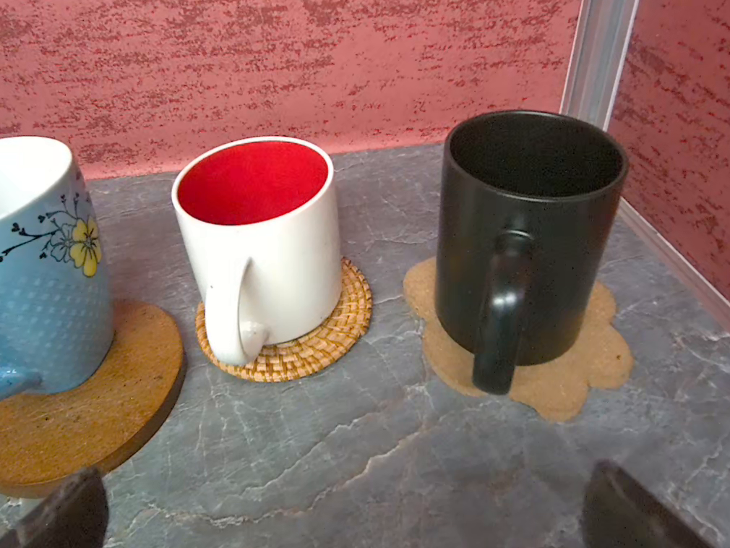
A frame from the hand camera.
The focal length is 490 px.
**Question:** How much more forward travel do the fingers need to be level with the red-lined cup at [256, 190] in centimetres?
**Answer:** 20.9

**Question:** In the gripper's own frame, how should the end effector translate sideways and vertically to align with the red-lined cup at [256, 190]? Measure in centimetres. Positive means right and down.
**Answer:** -5.1, 2.7

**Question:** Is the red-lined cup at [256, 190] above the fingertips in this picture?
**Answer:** yes

